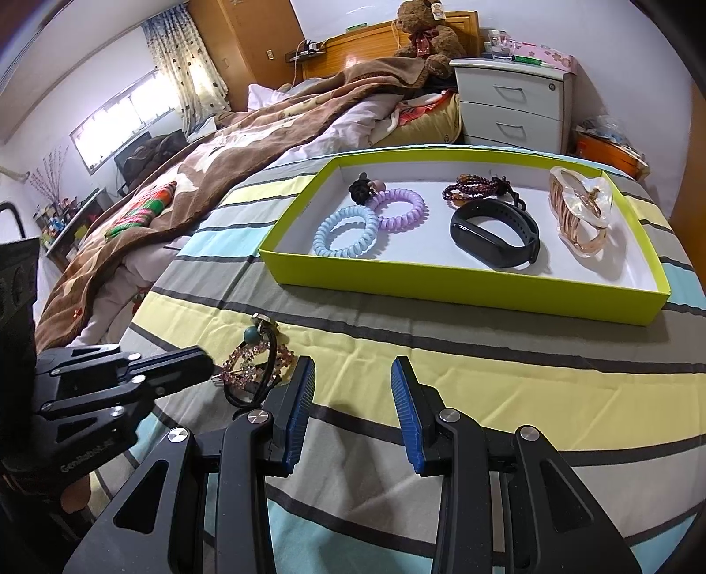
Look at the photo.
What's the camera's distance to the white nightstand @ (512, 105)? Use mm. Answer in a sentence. The camera is 598 mm from the white nightstand @ (512, 105).
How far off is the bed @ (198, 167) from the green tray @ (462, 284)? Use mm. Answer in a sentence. That's roughly 1040 mm.
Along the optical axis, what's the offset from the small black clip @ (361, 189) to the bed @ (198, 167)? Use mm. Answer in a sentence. Depth difference is 596 mm.
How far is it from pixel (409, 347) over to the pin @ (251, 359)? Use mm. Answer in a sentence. They're about 97 mm apart.
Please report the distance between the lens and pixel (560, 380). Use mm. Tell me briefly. About 103 mm.
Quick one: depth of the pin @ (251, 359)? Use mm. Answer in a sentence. It's about 160 mm away.
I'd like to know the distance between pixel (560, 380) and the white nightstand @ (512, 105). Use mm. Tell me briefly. About 925 mm.
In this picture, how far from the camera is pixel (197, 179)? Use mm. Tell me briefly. 747 mm or so.
